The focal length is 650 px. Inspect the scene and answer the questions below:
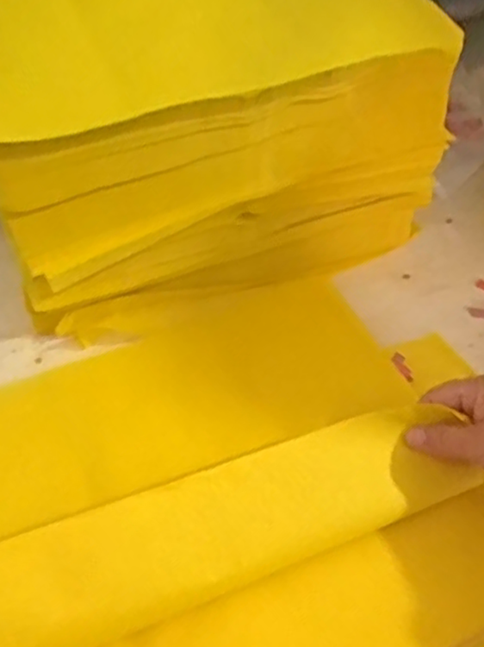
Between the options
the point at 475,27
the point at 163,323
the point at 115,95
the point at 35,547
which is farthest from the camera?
the point at 475,27

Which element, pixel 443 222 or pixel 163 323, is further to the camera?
pixel 443 222

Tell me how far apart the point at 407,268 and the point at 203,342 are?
0.223 meters

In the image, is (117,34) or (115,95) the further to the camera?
(117,34)

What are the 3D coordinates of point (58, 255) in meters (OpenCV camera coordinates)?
(-0.139, -0.050, 0.494)

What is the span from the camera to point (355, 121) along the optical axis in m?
0.520

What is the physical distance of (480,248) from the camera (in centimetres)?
64.9

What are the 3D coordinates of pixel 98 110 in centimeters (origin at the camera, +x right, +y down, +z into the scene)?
(-9.6, -14.0, 45.0)

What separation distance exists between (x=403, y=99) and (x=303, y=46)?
0.087 meters

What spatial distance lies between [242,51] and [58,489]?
348 millimetres

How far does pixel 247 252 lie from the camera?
1.920 ft

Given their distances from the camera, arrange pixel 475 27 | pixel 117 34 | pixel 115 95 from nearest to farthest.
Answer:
pixel 115 95 → pixel 117 34 → pixel 475 27

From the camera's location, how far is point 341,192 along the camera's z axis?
1.886 ft

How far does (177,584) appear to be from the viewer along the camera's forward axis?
0.377 metres

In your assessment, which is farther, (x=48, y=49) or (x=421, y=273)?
(x=421, y=273)

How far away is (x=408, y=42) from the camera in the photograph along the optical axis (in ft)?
1.577

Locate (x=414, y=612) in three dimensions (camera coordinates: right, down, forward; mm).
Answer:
(107, 179, 386)

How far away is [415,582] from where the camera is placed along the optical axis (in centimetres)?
40.0

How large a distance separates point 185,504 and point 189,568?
1.54 inches

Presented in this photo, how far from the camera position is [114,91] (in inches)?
18.42

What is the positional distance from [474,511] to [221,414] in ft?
0.639

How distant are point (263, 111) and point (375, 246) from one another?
200 millimetres

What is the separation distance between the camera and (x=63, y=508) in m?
0.450
